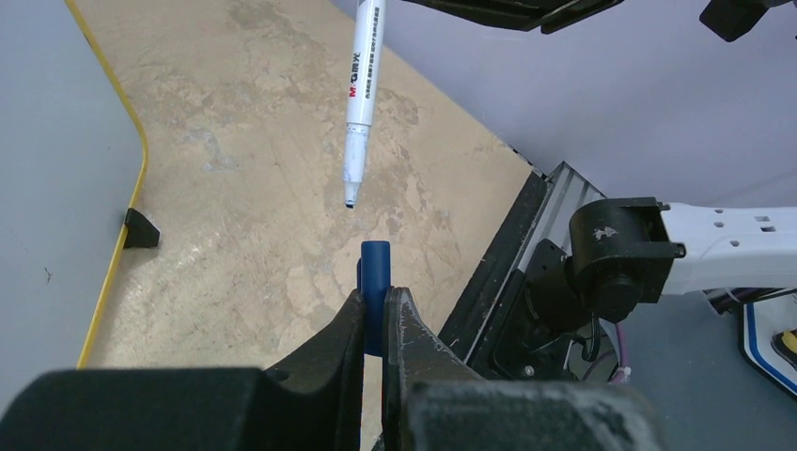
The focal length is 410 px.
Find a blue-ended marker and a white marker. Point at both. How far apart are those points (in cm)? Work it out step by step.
Blue-ended marker: at (374, 249), depth ≈ 14.9 cm
White marker: at (369, 23), depth ≈ 13.7 cm
Gap in the image plane ≈ 7.8 cm
Depth gap = 14.9 - 13.7 = 1.2 cm
Straight-line distance = sqrt(gap in the image plane^2 + depth gap^2) = sqrt(7.8^2 + 1.2^2) = 7.9 cm
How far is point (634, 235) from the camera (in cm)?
31.4
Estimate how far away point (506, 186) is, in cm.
54.0
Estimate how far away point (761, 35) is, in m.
0.441
